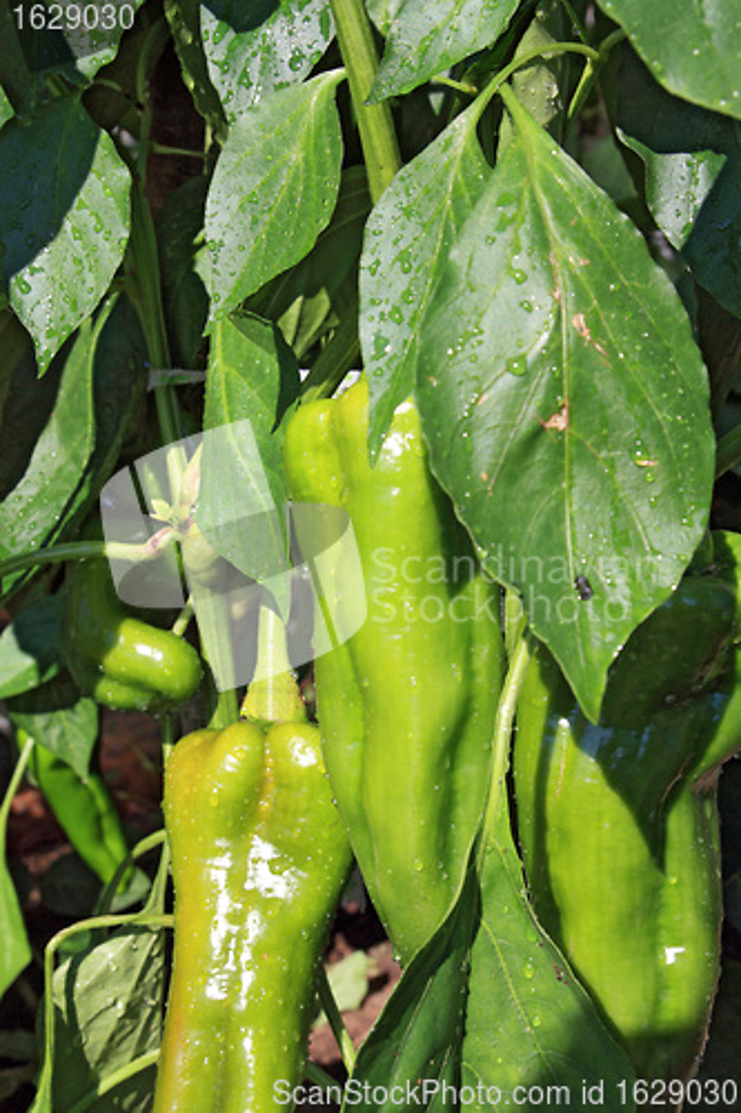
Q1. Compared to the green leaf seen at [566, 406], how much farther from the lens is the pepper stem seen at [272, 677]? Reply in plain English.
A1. The pepper stem seen at [272, 677] sits 10.7 centimeters further back.

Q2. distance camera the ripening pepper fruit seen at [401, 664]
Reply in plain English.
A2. I'd estimate 39.7 centimeters.

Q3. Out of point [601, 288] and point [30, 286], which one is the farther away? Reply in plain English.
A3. My answer is point [30, 286].

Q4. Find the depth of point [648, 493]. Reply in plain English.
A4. The camera is 34.8 centimeters from point [648, 493].

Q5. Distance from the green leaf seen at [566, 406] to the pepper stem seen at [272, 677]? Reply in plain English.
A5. approx 14.1 centimeters

